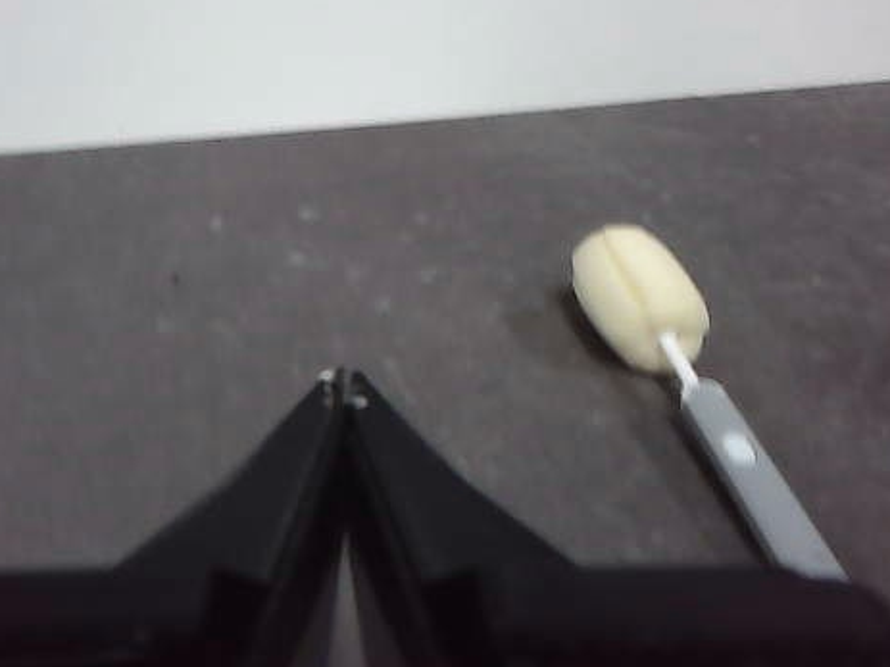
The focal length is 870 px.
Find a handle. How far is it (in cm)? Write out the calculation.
Pixel: (775, 514)
Edges: (737, 502), (779, 475)
Span in pixels = sqrt((779 - 737)^2 + (502 - 475)^2) = 50 px
Real span: about 1.9 cm
Depth = focal length * real span / span in pixels = 870 * 1.9 / 50 = 33.1 cm
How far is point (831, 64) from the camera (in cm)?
85.9
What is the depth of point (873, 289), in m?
0.509
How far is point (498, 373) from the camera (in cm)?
43.5
